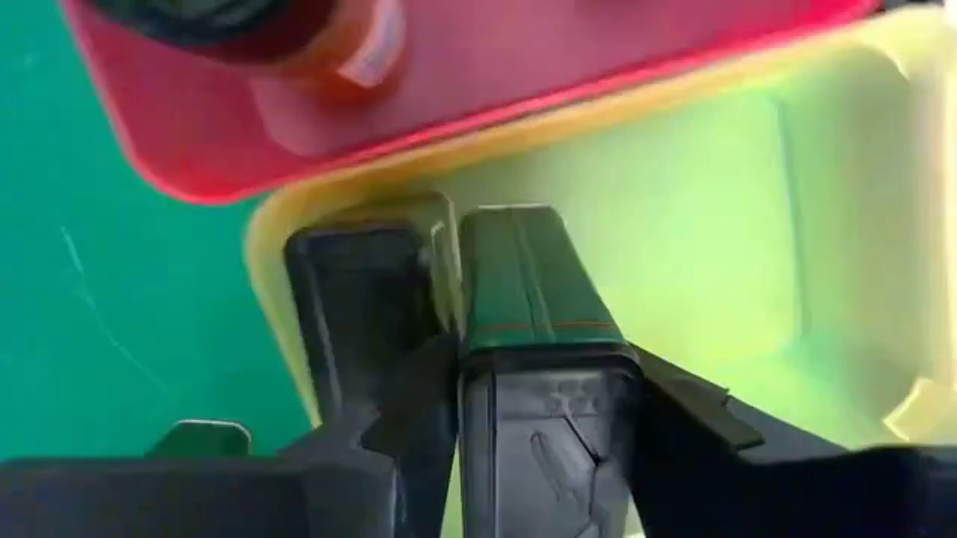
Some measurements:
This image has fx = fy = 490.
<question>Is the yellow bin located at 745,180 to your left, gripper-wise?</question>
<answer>No</answer>
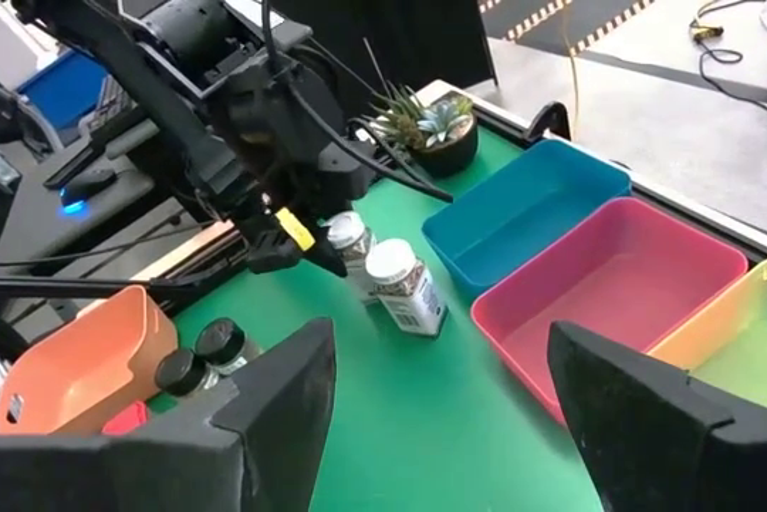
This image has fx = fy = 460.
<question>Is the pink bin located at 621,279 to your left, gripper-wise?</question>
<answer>No</answer>
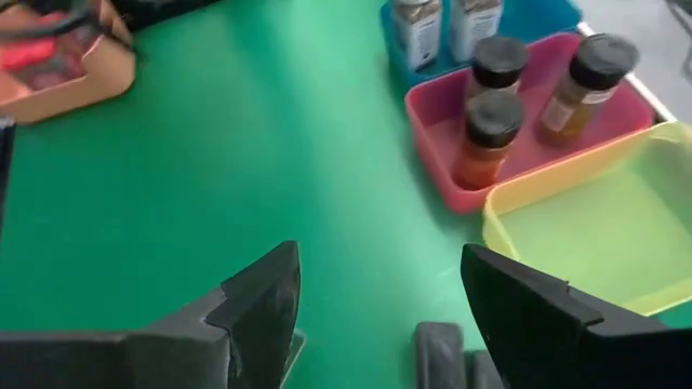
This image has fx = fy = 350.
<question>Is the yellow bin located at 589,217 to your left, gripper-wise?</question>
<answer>No</answer>
